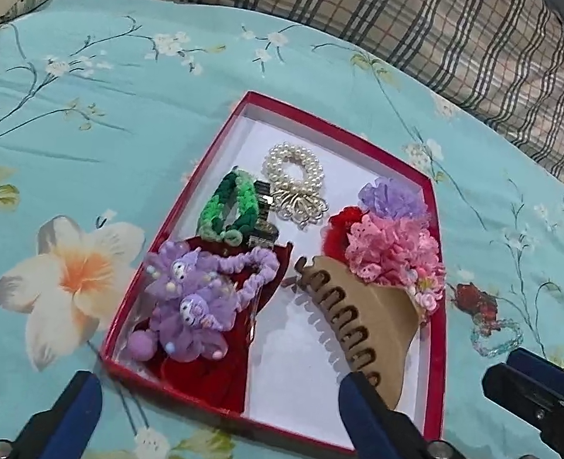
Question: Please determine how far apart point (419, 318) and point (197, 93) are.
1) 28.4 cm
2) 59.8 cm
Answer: 1

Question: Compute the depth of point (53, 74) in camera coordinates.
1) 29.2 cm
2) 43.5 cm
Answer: 1

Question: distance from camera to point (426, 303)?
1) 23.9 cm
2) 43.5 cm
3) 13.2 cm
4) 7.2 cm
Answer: 1

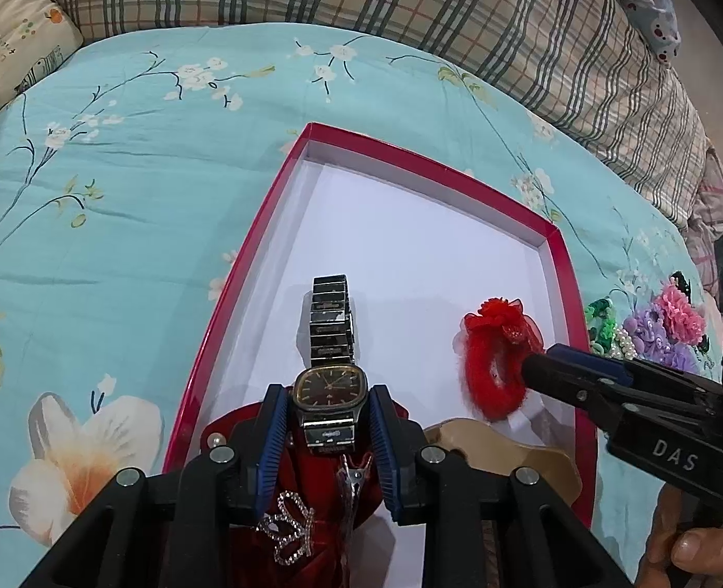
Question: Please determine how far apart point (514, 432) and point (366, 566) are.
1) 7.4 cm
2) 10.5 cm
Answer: 2

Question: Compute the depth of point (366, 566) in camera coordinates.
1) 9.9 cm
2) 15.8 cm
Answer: 1

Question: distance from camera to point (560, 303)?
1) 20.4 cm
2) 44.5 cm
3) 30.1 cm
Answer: 1

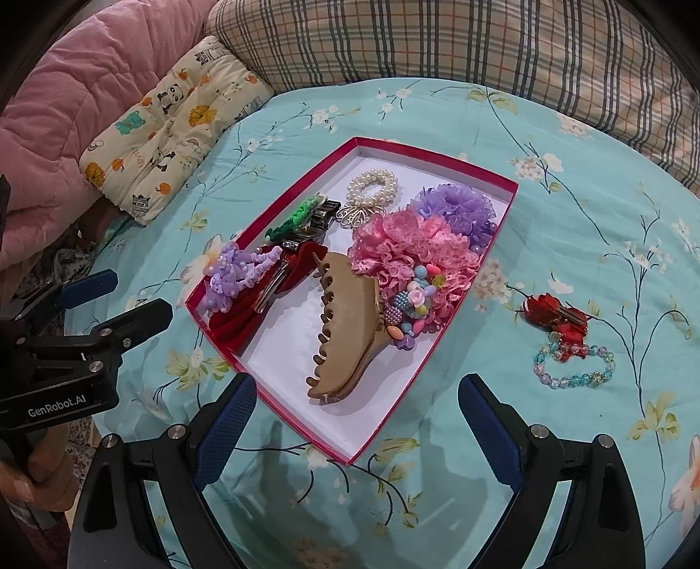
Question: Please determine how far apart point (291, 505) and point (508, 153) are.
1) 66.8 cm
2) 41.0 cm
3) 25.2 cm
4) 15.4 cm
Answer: 2

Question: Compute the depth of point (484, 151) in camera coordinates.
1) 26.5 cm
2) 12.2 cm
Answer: 1

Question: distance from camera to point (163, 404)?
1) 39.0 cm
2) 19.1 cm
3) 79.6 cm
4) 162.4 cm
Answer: 2

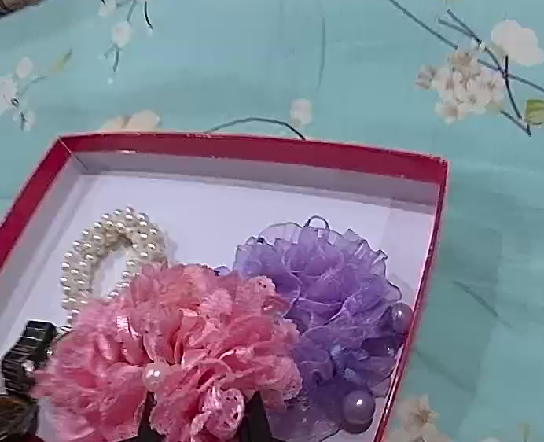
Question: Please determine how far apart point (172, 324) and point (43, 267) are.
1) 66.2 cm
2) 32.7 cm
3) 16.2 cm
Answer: 3

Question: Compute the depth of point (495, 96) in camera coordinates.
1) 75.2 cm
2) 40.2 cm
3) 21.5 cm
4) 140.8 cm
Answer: 3

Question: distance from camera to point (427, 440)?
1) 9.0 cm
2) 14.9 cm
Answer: 2

